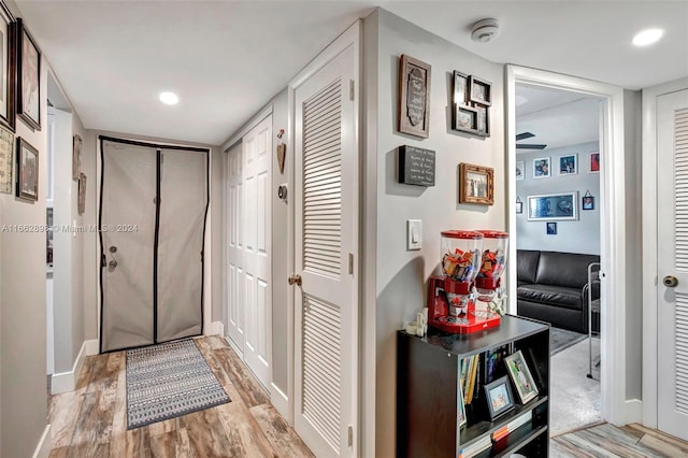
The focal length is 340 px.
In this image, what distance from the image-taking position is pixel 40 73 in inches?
71.2

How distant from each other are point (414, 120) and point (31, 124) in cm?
184

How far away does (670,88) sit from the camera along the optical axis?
2246mm

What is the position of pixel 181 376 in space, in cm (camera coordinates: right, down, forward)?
(-140, 127, 296)

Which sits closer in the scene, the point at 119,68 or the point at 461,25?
the point at 461,25

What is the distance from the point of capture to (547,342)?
165cm

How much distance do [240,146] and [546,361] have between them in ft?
10.1

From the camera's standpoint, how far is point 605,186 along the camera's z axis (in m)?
2.38

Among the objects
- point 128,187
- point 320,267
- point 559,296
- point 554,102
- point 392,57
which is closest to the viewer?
point 392,57

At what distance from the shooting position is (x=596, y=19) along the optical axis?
1541 mm

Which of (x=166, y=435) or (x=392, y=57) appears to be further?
(x=166, y=435)

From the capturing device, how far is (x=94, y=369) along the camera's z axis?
312cm

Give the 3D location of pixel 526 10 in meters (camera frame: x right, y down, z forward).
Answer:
(0.78, -0.93, 1.46)

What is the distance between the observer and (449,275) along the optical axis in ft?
5.07

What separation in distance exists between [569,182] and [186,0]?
5189 millimetres

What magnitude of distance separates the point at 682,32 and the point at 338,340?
2256 mm

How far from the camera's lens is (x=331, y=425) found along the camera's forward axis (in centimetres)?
180

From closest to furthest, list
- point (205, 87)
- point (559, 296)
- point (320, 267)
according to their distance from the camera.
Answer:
point (320, 267)
point (205, 87)
point (559, 296)

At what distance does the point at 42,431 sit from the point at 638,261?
3.83m

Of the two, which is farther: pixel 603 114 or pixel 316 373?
pixel 603 114

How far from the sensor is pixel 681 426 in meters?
2.20

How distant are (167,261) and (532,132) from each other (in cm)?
445

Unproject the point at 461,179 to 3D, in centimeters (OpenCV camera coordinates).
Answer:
(60, -26, 176)
